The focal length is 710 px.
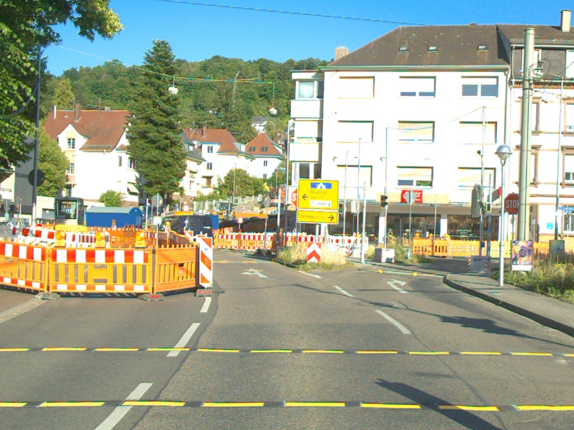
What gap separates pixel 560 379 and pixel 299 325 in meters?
4.66

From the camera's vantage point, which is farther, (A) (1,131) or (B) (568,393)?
(A) (1,131)

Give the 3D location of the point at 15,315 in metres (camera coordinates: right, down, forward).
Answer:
(-4.65, 1.66, 12.57)

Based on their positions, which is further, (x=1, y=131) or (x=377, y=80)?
(x=377, y=80)

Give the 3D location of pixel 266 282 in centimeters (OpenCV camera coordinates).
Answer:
(-56, 182, 1994)

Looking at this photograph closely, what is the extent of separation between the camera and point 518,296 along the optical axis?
15.8m

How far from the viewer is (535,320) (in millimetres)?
12350

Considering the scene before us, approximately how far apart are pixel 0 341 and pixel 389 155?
40752 millimetres

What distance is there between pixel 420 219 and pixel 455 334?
133 feet

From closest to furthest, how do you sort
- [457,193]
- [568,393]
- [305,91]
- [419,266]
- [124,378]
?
[568,393] < [124,378] < [419,266] < [457,193] < [305,91]

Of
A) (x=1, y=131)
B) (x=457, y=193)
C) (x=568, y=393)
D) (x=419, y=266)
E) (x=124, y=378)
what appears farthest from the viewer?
(x=457, y=193)

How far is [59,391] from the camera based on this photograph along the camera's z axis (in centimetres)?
674

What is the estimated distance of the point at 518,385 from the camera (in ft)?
22.7

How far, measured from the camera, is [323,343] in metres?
9.55

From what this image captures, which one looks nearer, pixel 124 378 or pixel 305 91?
pixel 124 378

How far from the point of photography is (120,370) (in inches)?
306

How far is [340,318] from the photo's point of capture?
39.5ft

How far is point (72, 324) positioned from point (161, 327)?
61.6 inches

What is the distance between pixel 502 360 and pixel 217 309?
6.33 meters

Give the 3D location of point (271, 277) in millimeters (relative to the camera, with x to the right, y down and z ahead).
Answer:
(-474, 1854, 22295)

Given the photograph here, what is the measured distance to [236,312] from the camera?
508 inches

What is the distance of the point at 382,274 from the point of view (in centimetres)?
2443

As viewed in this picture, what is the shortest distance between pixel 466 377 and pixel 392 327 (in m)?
3.61
